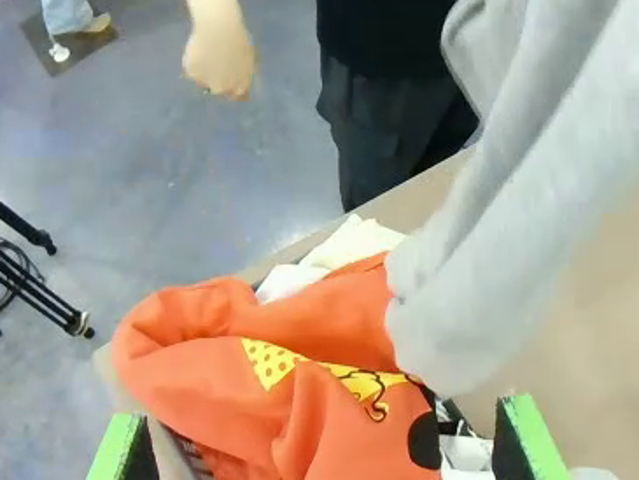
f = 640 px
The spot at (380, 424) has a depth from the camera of 44.4 cm.
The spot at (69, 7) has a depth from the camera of 189.5 cm.
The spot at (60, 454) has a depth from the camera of 148.3 cm.
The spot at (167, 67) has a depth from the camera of 199.9 cm.
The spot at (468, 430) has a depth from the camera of 49.5 cm.
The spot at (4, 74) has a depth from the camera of 207.3 cm.
